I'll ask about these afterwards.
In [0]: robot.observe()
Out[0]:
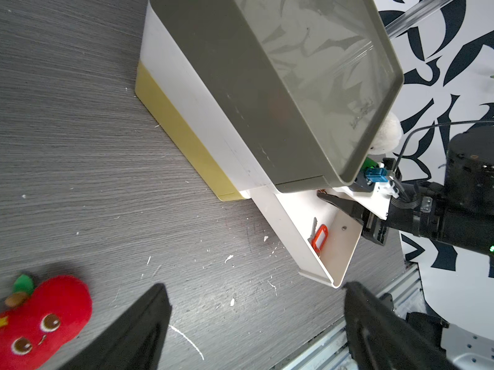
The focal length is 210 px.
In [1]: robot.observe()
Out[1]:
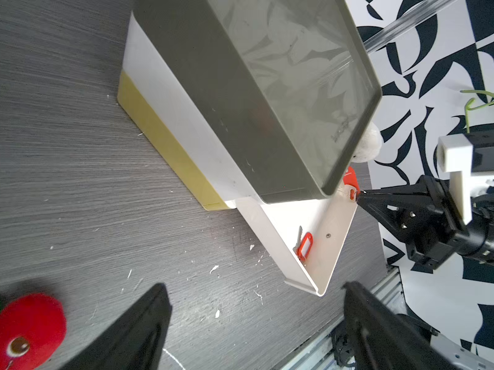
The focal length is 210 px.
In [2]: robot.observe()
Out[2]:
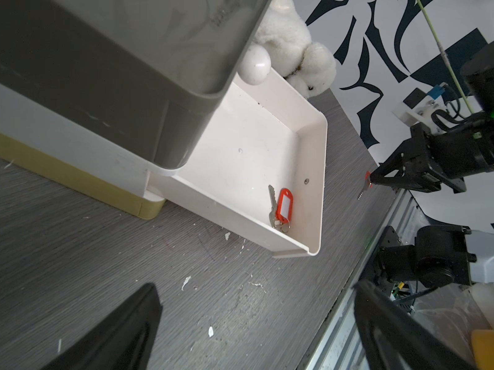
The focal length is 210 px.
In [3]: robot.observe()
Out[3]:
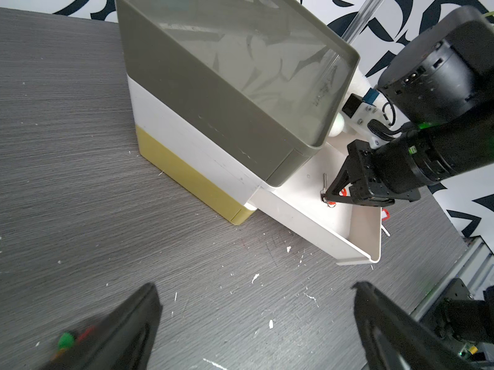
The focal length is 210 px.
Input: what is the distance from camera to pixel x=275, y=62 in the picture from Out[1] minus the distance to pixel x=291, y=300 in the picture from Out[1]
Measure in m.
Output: Depth difference is -0.258 meters.
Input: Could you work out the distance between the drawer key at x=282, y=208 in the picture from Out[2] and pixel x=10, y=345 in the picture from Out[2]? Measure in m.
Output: My estimate is 0.272 meters.
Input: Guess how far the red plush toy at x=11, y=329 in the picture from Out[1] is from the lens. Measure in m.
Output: Looks like 0.179 meters.
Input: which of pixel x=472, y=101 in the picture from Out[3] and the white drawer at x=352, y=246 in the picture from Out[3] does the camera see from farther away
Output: The white drawer at x=352, y=246 in the picture from Out[3] is the more distant one.
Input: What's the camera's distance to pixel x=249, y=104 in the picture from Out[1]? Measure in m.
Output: About 0.141 meters from the camera.
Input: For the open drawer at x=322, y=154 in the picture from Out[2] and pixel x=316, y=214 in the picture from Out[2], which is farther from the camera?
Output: I think the open drawer at x=322, y=154 in the picture from Out[2].
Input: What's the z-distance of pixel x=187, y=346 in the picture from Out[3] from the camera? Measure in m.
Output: 0.259 meters.
